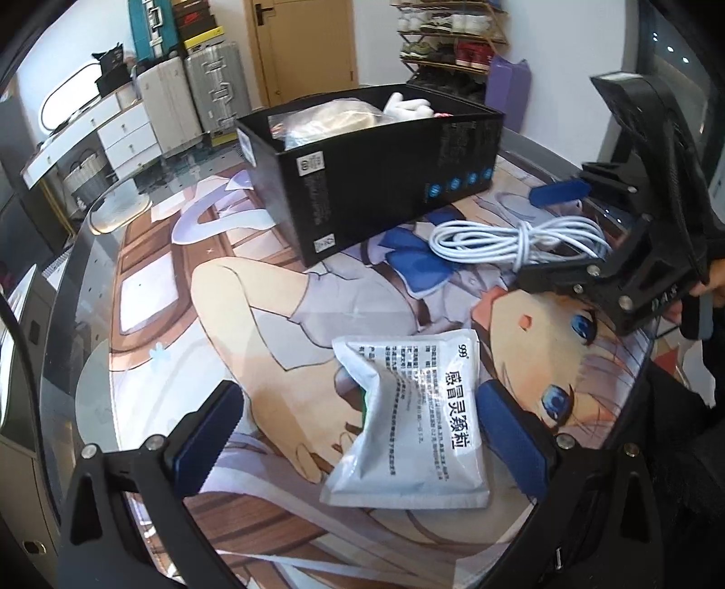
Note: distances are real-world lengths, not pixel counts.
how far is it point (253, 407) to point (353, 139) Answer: 13.6 centimetres
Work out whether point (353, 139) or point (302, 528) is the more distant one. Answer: point (353, 139)
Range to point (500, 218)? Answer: 18.9 centimetres
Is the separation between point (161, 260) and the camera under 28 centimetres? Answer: yes
